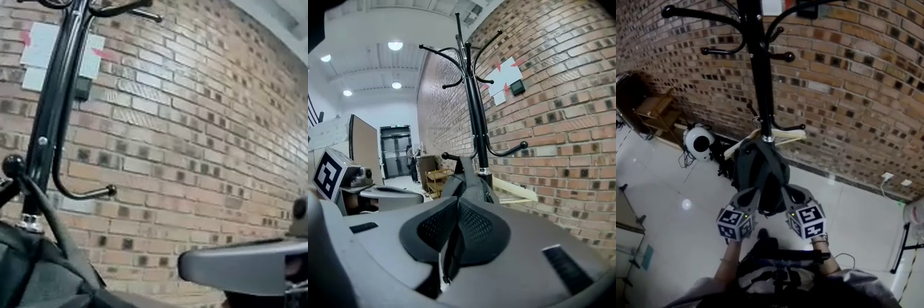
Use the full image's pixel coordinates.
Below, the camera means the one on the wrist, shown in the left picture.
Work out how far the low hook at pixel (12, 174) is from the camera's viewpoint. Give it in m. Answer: Around 0.143 metres.
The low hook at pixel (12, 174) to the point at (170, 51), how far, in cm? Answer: Around 96.0 centimetres.
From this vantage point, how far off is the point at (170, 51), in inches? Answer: About 37.1 inches.
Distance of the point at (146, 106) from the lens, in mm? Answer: That's 827 millimetres.
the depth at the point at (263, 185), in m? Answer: It's roughly 1.128 metres from the lens.
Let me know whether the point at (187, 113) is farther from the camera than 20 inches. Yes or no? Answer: yes
